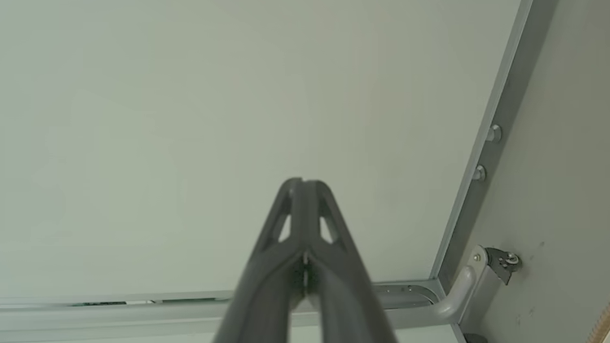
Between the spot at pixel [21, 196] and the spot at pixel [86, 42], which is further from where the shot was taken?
the spot at pixel [21, 196]

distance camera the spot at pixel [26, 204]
71.5 centimeters

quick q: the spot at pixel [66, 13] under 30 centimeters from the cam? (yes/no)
no

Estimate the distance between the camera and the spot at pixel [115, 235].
78.7 centimeters

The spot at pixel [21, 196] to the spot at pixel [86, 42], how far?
33.0 centimeters

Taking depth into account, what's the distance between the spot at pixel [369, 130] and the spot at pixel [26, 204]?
64.8 centimeters

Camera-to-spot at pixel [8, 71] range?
57.8 centimeters

